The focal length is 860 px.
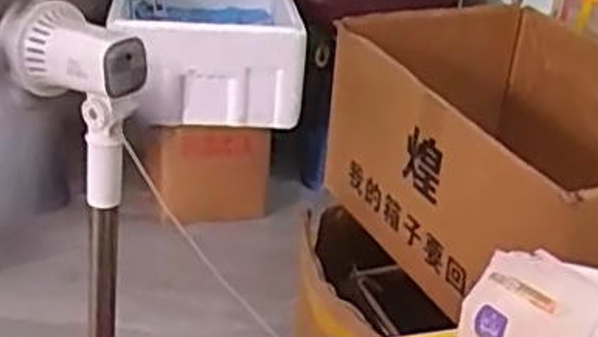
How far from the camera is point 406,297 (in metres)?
1.189

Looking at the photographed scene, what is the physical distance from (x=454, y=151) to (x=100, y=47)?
428 millimetres

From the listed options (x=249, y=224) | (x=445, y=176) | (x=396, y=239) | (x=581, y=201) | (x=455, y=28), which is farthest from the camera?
(x=249, y=224)

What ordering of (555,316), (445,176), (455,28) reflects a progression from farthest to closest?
1. (455,28)
2. (445,176)
3. (555,316)

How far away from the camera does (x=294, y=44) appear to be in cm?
176.3

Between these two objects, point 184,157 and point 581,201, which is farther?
point 184,157

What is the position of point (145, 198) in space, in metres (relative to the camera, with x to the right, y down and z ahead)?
(-0.331, 0.064, 1.880)

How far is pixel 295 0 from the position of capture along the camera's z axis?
1.979 metres

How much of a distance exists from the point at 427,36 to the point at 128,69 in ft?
2.086

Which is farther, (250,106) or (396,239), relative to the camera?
(250,106)

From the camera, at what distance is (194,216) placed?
6.606 ft

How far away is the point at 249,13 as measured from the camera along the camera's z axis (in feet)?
6.924

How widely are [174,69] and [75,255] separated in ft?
1.357

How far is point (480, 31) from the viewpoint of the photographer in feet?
4.159

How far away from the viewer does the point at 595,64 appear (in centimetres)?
120.5

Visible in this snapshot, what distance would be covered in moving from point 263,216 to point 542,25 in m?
0.933

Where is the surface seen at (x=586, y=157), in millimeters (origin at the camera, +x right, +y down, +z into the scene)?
(423, -16, 1254)

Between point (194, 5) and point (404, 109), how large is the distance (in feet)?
3.576

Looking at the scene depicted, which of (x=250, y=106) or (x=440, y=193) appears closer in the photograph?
(x=440, y=193)

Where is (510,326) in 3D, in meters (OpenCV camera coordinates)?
(0.143, 0.107, 0.578)

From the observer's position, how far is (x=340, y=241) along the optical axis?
1224 mm

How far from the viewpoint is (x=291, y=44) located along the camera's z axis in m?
1.753

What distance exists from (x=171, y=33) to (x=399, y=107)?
2.285 ft
